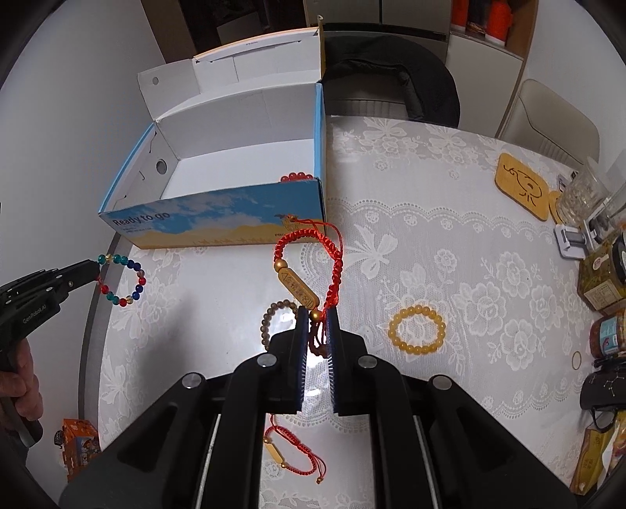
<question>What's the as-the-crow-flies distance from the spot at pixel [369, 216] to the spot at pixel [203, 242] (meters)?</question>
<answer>Somewhere around 0.242 m.</answer>
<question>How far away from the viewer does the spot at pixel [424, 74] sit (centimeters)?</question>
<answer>Close to 38.9 cm.</answer>
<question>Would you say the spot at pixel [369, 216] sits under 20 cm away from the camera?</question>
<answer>no</answer>
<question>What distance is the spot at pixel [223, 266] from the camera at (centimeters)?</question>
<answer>Approximately 32.0 cm.</answer>
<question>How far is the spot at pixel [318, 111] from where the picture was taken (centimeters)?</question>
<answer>I'd say 26.9 cm.</answer>
